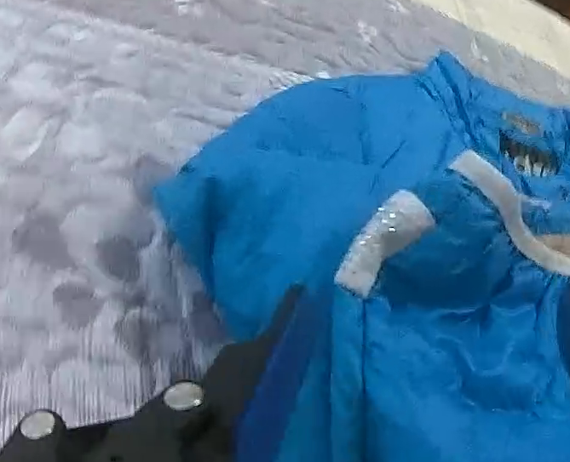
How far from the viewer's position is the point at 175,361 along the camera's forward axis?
206 millimetres

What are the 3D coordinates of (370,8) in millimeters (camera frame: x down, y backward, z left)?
(-184, -404, -65)

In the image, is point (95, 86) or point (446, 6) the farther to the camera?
point (446, 6)

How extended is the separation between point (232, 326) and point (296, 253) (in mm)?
37

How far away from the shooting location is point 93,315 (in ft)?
0.66

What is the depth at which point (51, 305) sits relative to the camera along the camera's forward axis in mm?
193

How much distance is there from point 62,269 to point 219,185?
0.08m

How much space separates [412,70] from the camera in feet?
1.26

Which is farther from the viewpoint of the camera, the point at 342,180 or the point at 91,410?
the point at 342,180

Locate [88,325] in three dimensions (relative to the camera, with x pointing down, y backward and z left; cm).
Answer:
(3.8, -19.7, 8.0)

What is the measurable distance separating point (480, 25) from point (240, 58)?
313mm

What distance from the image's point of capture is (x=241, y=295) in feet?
0.63

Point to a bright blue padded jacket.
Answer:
(435, 376)

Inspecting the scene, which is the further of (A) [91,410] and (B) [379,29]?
(B) [379,29]

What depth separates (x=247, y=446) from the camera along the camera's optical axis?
8.2cm

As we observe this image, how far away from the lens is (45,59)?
9.53 inches

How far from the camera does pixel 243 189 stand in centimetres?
20.2

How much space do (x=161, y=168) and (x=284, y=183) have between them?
0.242 ft
